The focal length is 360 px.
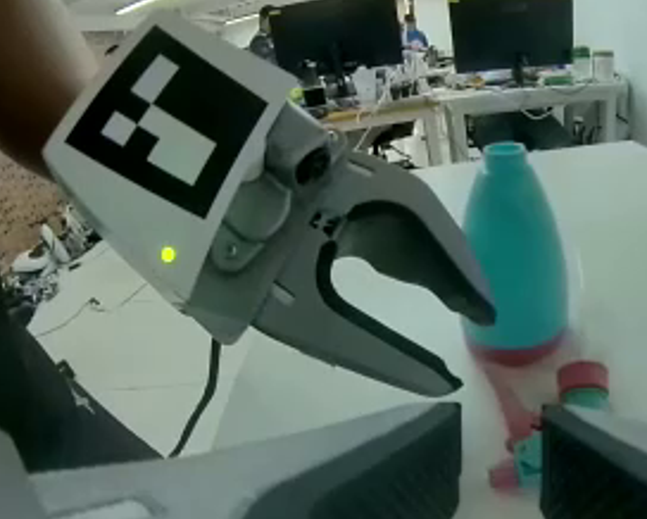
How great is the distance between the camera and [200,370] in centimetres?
156.2

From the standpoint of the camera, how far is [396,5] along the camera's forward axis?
1369mm

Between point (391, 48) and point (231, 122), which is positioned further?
point (391, 48)

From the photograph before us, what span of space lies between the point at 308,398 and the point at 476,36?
1.605m

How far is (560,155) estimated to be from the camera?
49.1 centimetres

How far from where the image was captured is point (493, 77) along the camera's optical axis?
57.30 inches

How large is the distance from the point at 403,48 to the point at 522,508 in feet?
5.645

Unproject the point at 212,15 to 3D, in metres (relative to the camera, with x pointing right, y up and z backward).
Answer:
(-1.769, 3.180, -4.709)

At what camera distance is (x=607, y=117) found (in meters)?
1.161

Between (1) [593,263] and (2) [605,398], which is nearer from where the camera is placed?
(2) [605,398]

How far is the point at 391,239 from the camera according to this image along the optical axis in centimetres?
20.2

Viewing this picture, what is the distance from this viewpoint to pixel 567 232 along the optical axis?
0.318 meters

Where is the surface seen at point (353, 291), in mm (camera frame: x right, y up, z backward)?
(27, -30, -352)

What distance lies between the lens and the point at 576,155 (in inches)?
18.63

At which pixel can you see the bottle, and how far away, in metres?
[514,244], 0.180 metres

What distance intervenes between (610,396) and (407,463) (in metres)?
0.177

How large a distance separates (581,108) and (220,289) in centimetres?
198.2

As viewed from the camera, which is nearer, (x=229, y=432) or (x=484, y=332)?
(x=484, y=332)
